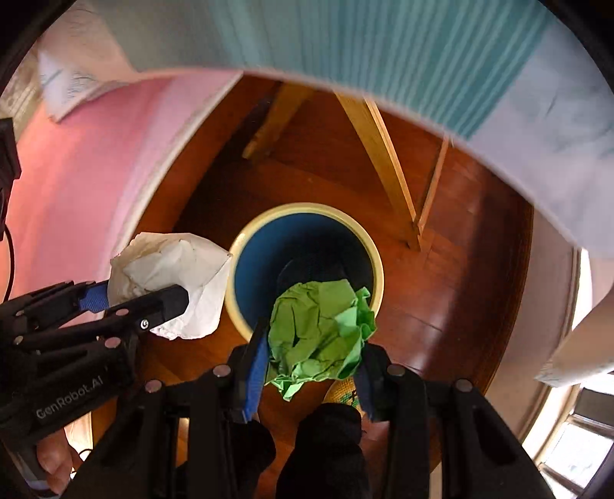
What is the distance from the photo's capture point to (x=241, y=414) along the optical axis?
0.199ft

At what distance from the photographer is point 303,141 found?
2.020ft

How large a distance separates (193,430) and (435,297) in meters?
0.621

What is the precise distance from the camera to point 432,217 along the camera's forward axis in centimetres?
56.7

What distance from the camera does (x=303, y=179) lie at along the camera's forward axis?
601 mm

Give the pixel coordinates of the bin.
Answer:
(378, 264)

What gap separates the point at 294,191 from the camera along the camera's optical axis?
59.9 centimetres

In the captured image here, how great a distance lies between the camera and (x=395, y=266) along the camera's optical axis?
56.2cm

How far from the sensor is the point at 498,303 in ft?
1.706

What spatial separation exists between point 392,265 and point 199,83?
1.909ft

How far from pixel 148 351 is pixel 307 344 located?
0.759 metres

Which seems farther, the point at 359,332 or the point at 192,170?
the point at 192,170

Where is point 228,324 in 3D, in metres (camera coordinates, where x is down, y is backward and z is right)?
(0.159, -0.588, -0.211)

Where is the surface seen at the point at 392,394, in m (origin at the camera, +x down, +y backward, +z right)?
(0.045, -0.069, 0.029)

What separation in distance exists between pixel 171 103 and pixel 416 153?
2.095 ft

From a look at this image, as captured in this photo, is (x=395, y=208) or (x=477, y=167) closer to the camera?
(x=395, y=208)

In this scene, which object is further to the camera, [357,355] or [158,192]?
[158,192]

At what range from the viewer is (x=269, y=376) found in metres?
0.106
